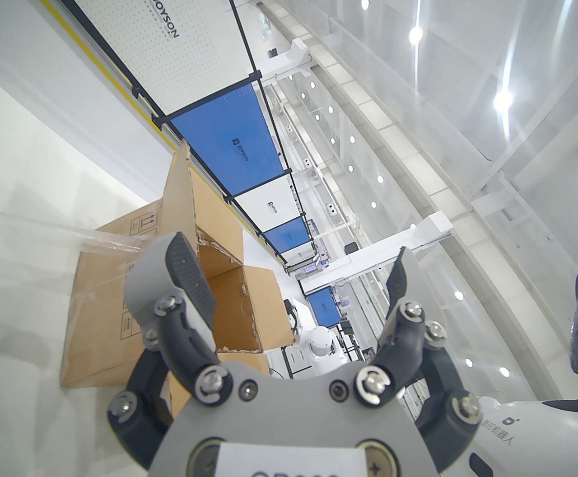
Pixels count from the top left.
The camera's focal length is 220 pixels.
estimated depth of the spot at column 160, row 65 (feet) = 5.8
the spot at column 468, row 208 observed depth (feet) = 14.9
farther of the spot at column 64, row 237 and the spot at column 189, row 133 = spot at column 189, row 133
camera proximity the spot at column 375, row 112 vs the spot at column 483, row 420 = spot at column 483, row 420
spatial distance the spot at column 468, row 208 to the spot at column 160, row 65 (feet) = 18.8
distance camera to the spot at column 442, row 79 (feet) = 13.0
